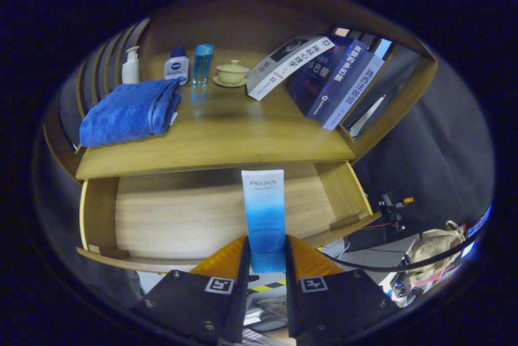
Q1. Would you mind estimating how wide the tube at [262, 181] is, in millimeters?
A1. 34

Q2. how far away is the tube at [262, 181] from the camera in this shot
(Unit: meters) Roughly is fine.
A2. 0.13

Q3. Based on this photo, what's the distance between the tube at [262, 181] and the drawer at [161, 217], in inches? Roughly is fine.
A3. 9

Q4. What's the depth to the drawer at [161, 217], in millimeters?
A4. 232

